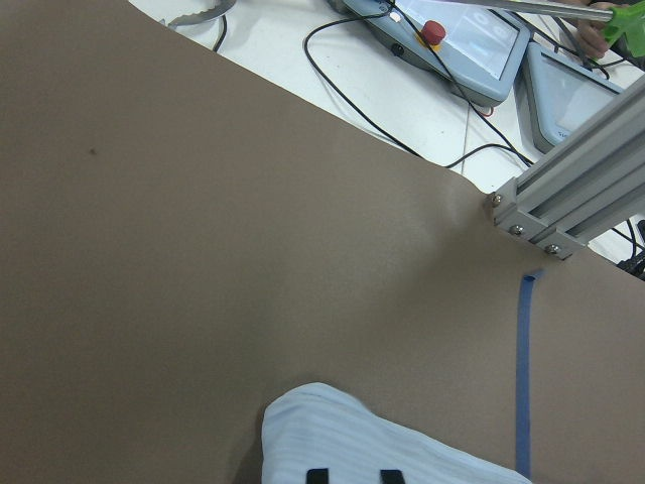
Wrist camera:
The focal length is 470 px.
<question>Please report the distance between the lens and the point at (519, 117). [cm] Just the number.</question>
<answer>64.1</answer>
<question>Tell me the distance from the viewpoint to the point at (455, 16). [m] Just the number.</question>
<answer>0.644</answer>
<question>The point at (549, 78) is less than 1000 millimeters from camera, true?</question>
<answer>Yes</answer>
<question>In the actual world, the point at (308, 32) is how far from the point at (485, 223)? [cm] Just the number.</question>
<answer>34.0</answer>
